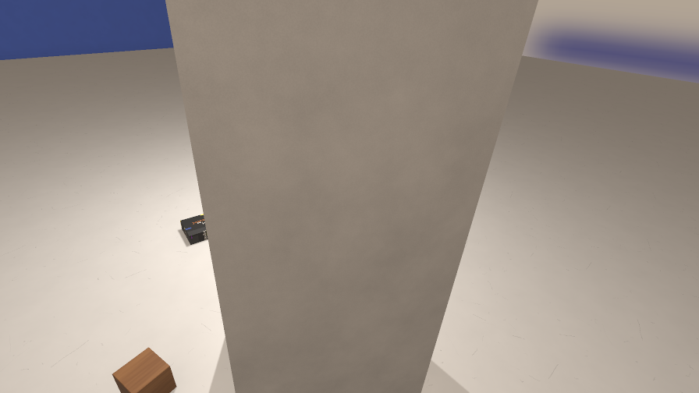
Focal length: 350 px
From the camera's viewpoint, the farther of point [136, 359] and point [613, 113] is point [613, 113].
The z-distance from the camera to point [526, 176] is 1318 mm.
Seen from the camera, point [429, 299] lies further off than point [272, 181] by about 122 mm.
